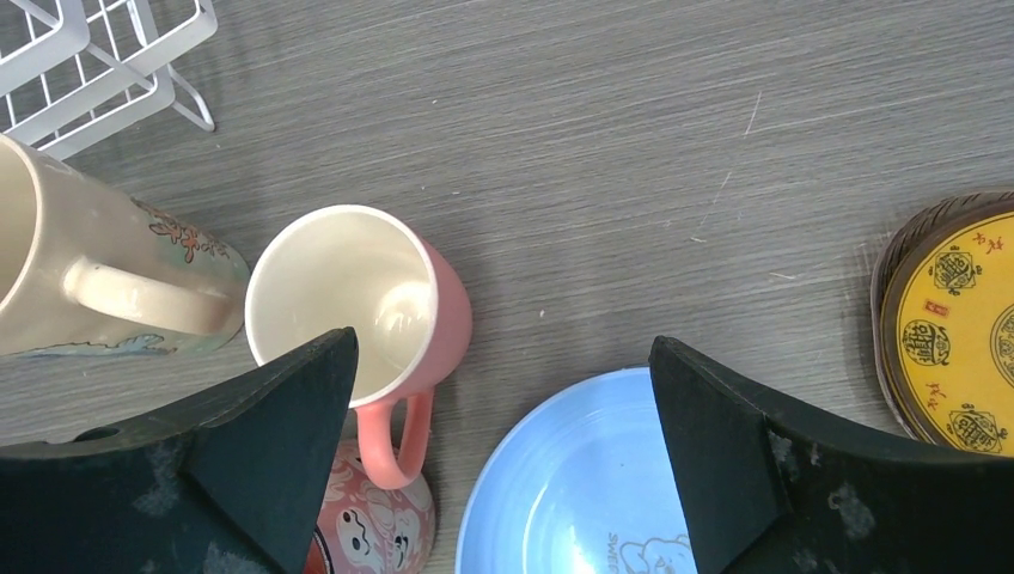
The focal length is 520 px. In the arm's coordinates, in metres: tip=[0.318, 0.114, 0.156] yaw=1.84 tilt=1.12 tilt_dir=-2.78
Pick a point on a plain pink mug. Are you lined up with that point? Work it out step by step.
Plain pink mug: pixel (349, 272)
Where the gripper would land if it went straight down: (554, 375)
Offset right in the picture ≈ -0.095 m
Offset up in the picture ≈ 0.048 m
Picture right, in the arm's axes = (cos(yaw), sin(yaw)) = (cos(1.84), sin(1.84)) = (-0.266, 0.964)
Picture up, in the arm's axes = (-sin(yaw), cos(yaw)) = (-0.964, -0.266)
Move = offset right × picture right + offset up × picture up = -0.095 × (-0.266, 0.964) + 0.048 × (-0.964, -0.266) = (-0.021, -0.104) m
Target = tip + move = (0.318, 0.114) + (-0.021, -0.104) = (0.297, 0.010) m
Length of the move = √((-0.021)² + (-0.104)²) = 0.106 m
Lined up (within 0.02 m)? 0.106 ≥ 0.02, so no
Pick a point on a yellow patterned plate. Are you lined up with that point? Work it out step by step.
Yellow patterned plate: pixel (948, 299)
Where the gripper would land if it went straight down: (554, 375)
Offset right in the picture ≈ 0.195 m
Offset up in the picture ≈ 0.034 m
Picture right, in the arm's axes = (cos(yaw), sin(yaw)) = (cos(1.84), sin(1.84)) = (-0.266, 0.964)
Picture up, in the arm's axes = (-sin(yaw), cos(yaw)) = (-0.964, -0.266)
Move = offset right × picture right + offset up × picture up = 0.195 × (-0.266, 0.964) + 0.034 × (-0.964, -0.266) = (-0.085, 0.179) m
Target = tip + move = (0.318, 0.114) + (-0.085, 0.179) = (0.233, 0.293) m
Length of the move = √((-0.085)² + 0.179²) = 0.198 m
Lined up (within 0.02 m)? 0.198 ≥ 0.02, so no
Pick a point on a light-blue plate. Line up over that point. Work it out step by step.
Light-blue plate: pixel (572, 511)
Where the gripper would land if it went straight down: (554, 375)
Offset right in the picture ≈ 0.008 m
Offset up in the picture ≈ -0.070 m
Picture right, in the arm's axes = (cos(yaw), sin(yaw)) = (cos(1.84), sin(1.84)) = (-0.266, 0.964)
Picture up, in the arm's axes = (-sin(yaw), cos(yaw)) = (-0.964, -0.266)
Move = offset right × picture right + offset up × picture up = 0.008 × (-0.266, 0.964) + (-0.070) × (-0.964, -0.266) = (0.065, 0.026) m
Target = tip + move = (0.318, 0.114) + (0.065, 0.026) = (0.383, 0.140) m
Length of the move = √(0.065² + 0.026²) = 0.070 m
Lined up before moving (within 0.02 m)? 0.070 ≥ 0.02, so no
